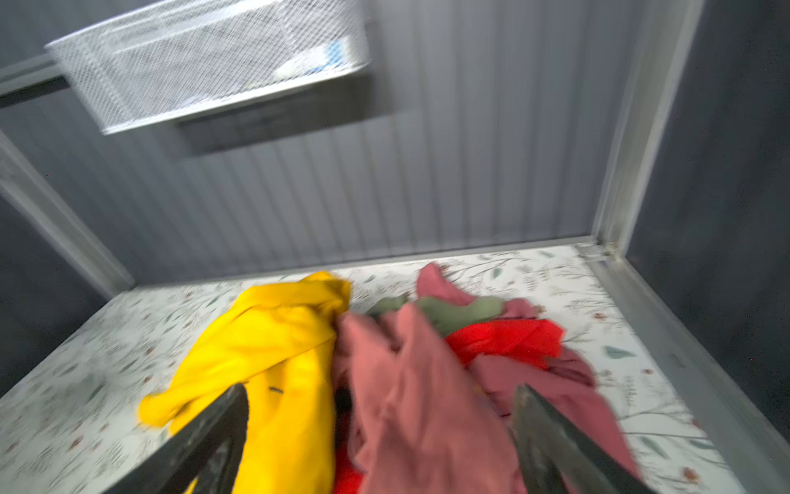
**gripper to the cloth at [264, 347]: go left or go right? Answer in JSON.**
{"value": "left"}

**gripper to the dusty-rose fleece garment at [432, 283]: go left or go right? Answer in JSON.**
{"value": "right"}

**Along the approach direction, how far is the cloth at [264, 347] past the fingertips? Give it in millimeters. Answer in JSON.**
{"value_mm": 116}

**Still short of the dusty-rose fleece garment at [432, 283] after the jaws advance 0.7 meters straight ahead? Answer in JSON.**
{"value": false}

